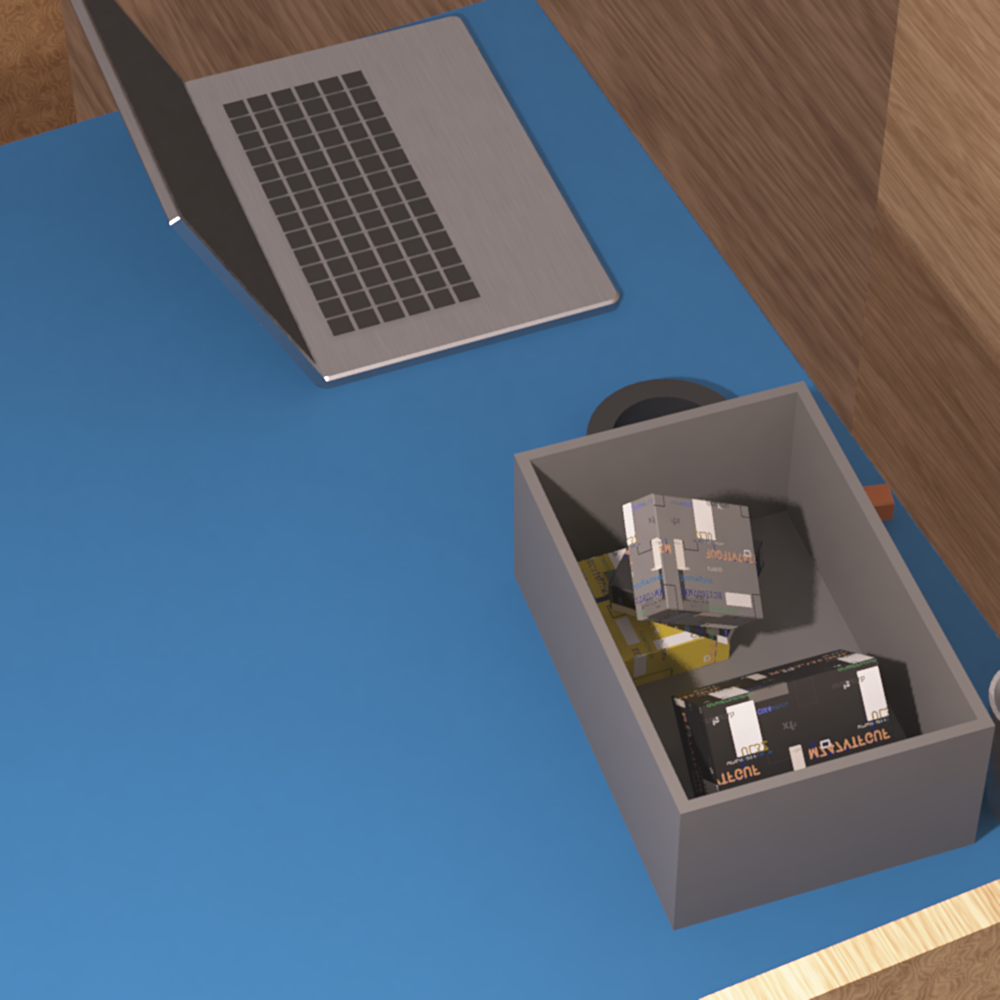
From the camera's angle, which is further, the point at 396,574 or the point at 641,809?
the point at 396,574

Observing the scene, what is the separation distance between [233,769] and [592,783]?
0.228 meters

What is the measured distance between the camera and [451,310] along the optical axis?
2316mm

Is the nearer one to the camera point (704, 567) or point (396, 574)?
point (704, 567)

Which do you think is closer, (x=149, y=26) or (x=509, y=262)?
(x=509, y=262)

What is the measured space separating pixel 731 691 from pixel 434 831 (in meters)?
0.207

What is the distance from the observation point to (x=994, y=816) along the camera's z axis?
6.671ft

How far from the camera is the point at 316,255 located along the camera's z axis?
2.353 meters

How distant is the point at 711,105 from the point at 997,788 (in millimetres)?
1860

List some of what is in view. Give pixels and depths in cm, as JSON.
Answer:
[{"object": "block", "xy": [881, 500], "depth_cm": 218.6}, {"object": "laptop", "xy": [358, 194], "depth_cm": 239.7}]

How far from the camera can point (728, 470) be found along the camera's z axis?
2.148 metres

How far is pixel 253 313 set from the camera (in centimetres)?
219.9

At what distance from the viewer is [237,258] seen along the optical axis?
7.297 feet

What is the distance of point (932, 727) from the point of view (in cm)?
201.7

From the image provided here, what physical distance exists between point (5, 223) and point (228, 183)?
0.169 meters

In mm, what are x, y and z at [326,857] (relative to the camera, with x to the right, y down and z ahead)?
(-108, 222, 2015)

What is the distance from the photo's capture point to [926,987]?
147.0 cm

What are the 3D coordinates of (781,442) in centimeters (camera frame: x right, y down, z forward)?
(18.6, -3.8, 214.5)
